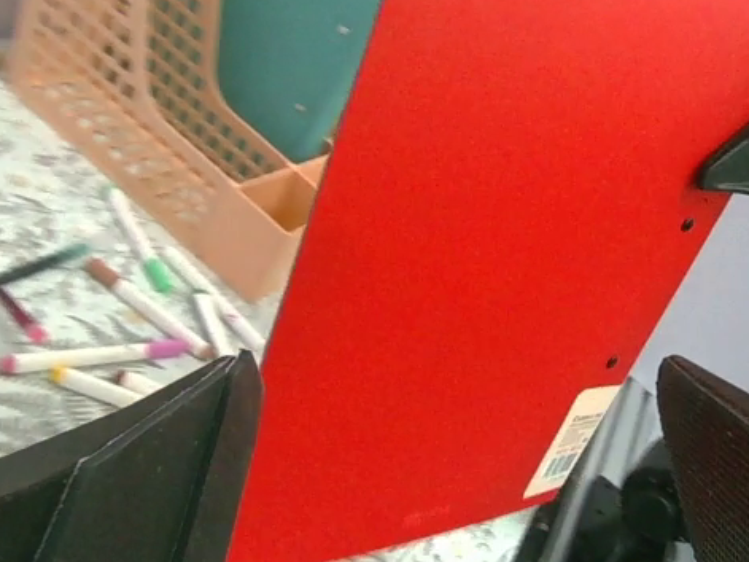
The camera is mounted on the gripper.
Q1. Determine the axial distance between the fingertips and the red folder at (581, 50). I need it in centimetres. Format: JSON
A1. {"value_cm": 14.5}

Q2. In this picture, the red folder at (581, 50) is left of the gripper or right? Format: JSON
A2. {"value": "right"}

